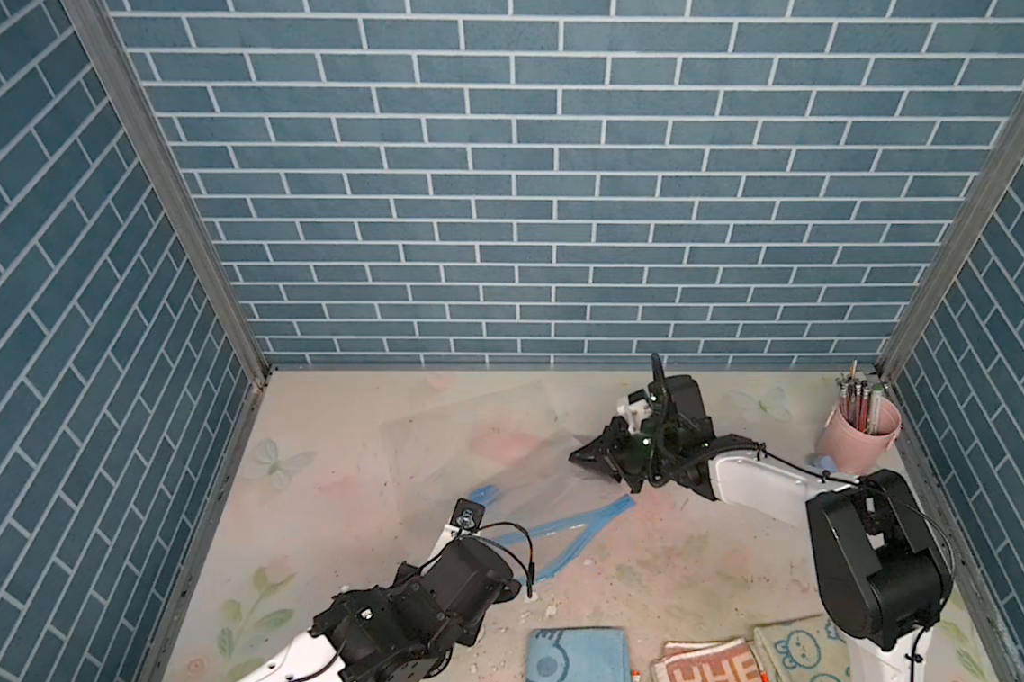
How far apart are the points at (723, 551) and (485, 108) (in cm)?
72.1
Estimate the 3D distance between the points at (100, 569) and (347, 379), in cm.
52.7
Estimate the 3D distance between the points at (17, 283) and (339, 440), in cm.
50.5
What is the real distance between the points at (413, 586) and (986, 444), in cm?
90.0
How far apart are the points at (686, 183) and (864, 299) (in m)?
0.412
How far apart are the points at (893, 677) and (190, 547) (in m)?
0.989
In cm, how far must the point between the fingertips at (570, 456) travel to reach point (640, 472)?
12.8
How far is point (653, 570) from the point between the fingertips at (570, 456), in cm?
20.9
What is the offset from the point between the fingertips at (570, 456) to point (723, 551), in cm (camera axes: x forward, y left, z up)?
2.0, -23.1, -14.5
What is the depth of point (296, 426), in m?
1.151
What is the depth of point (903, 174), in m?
0.989
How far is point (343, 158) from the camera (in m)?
0.956
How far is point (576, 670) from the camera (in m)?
0.857
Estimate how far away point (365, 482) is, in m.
1.076
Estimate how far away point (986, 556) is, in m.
1.010
